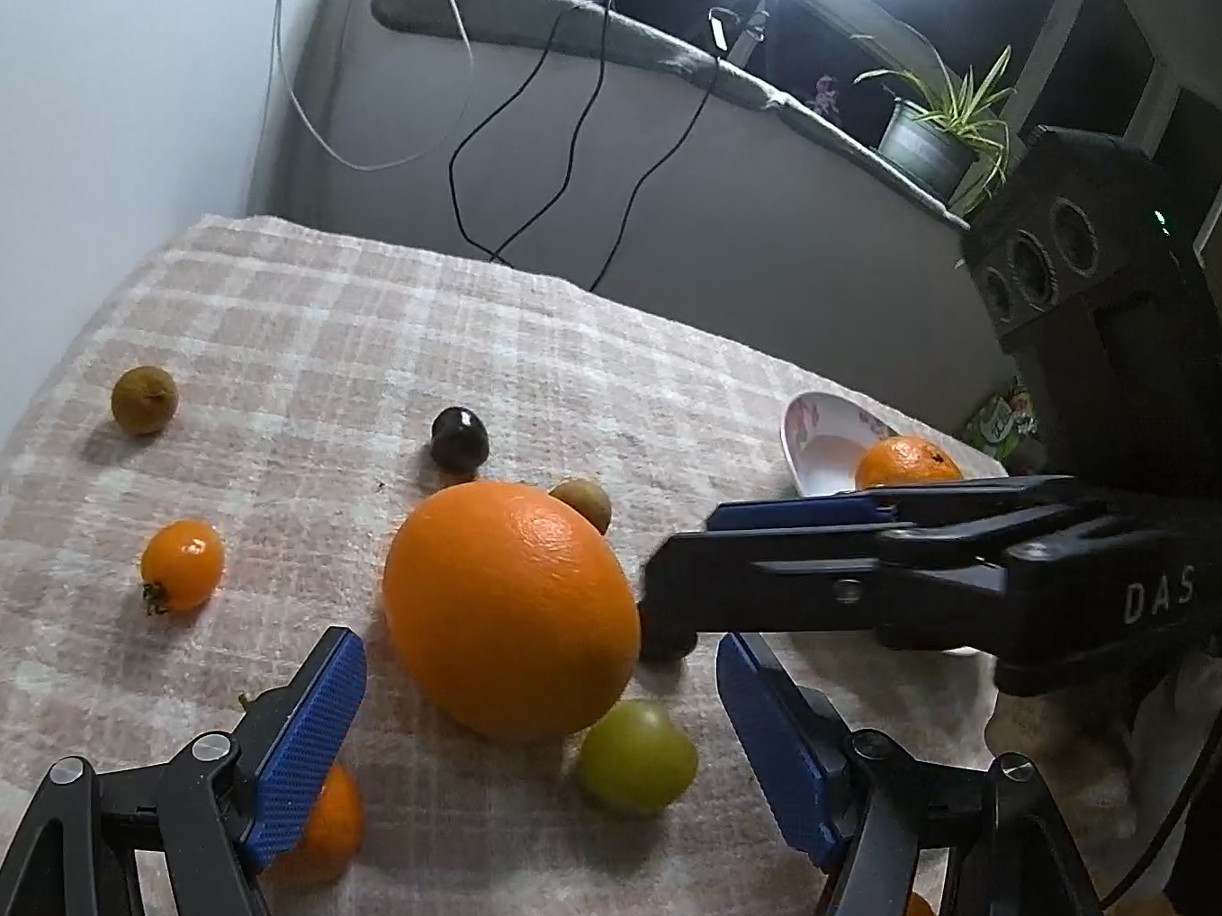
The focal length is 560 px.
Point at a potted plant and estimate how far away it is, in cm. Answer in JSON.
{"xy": [935, 138], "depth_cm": 50.4}
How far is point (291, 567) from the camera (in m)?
0.16
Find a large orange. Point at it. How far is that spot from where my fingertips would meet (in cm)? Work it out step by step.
Where the fingertips would meet: at (541, 631), depth ≈ 13.1 cm
Large orange: at (509, 605), depth ≈ 11.9 cm
Forward = object depth - fingertip depth = 11.9 - 13.1 = -1.2 cm
Right of the fingertips ≈ -0.7 cm
Down from the fingertips ≈ -0.9 cm
Straight-line distance = √(forward² + right² + down²) = √((-1.2)² + (-0.7)² + (-0.9)²) = 1.7 cm
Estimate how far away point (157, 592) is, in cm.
12.5
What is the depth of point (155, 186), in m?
0.23
